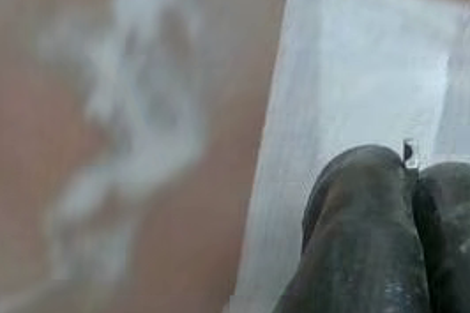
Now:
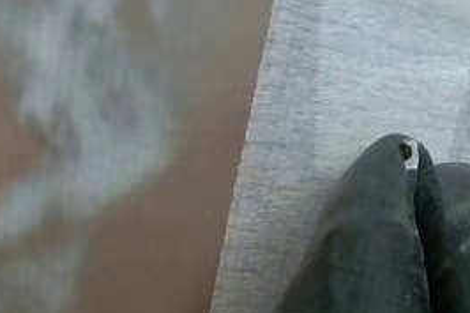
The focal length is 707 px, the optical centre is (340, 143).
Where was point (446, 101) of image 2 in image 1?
[428, 100]
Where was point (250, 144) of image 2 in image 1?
[267, 137]
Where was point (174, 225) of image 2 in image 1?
[207, 206]
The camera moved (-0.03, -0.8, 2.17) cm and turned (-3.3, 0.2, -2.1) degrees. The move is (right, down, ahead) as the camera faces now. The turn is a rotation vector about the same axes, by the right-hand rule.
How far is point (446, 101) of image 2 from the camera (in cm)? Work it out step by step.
In image 1: (428, 100)
Lens distortion: small
With the camera's turn undone = (428, 100) rotated by (3.3, -0.2, 2.1) degrees = (428, 62)
Parallax in y = 62 - 101 = -39 px
Pixels from centre = 62 - 143 = -81 px
Depth = (focal length * move down - pixels from centre * move ahead) / parallax = (707 * (-0.8) - (-81) * 2.17) / (-39) = (-565.6 - (-175.77)) / (-39) = -389.83 / (-39) = 10.0 cm
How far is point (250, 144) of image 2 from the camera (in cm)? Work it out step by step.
In image 1: (267, 137)
Lens distortion: small
With the camera's turn undone = (267, 137) rotated by (3.3, -0.2, 2.1) degrees = (265, 93)
Parallax in y = 93 - 144 = -51 px
Pixels from centre = 93 - 143 = -50 px
Depth = (focal length * move down - pixels from centre * move ahead) / parallax = (707 * (-0.8) - (-50) * 2.17) / (-51) = (-565.6 - (-108.5)) / (-51) = -457.1 / (-51) = 9.0 cm
